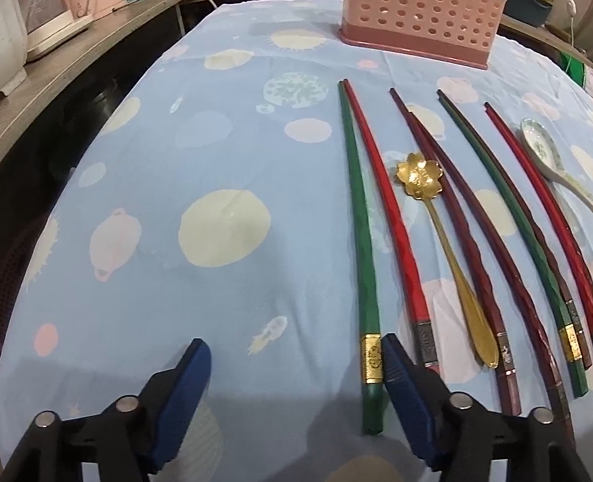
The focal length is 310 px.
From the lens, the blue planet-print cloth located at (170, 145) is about 188 millimeters away.
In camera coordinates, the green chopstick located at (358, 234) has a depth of 145 millimeters.
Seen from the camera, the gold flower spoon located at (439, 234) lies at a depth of 146 millimeters.
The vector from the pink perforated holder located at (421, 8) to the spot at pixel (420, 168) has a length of 222 millimeters.
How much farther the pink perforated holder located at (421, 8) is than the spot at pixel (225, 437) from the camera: 136 millimeters.
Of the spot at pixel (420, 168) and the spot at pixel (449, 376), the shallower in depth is the spot at pixel (449, 376).
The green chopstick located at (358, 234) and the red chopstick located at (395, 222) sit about 20 millimeters from each other.
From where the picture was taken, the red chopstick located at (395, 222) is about 147 millimeters away.
